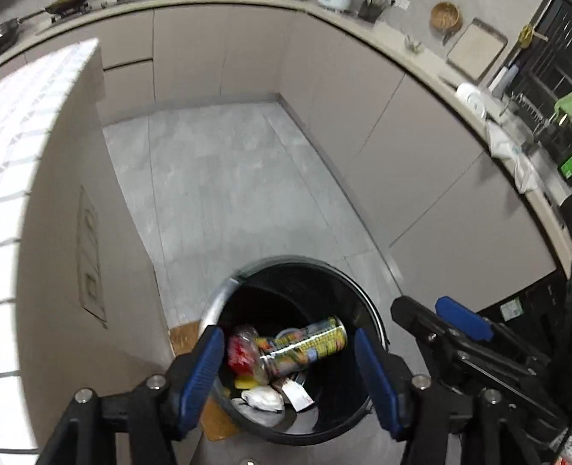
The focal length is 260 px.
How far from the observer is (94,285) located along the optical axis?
0.837 ft

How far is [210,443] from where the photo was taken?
0.639 metres

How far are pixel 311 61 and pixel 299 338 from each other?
148.7 centimetres

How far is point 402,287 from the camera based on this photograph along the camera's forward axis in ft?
3.691

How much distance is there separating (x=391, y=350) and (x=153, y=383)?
113.9 cm

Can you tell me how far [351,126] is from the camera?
119.1 centimetres

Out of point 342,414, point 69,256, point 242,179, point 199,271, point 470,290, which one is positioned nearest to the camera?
point 69,256

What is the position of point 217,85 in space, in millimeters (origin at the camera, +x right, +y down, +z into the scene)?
(-449, -984, 1493)

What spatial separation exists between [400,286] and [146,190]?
4.320ft

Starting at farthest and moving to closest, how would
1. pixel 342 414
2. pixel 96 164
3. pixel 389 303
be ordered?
pixel 389 303 → pixel 96 164 → pixel 342 414

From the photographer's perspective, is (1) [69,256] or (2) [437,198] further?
(2) [437,198]

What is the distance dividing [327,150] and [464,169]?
840 mm

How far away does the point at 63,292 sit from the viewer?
16.6cm

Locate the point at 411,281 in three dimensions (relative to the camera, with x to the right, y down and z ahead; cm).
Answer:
(56.7, 21.1, 106.7)

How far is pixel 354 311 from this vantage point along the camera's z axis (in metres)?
0.366

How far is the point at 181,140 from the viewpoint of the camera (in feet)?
4.494

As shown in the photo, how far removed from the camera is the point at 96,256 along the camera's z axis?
0.954 feet

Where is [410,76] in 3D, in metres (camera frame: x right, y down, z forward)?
(0.469, -0.614, 0.787)

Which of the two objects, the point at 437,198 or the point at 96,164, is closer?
the point at 96,164

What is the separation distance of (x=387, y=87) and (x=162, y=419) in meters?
1.174

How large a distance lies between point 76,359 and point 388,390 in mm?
230

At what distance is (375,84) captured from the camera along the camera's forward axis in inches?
37.76

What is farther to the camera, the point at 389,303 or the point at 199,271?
the point at 389,303
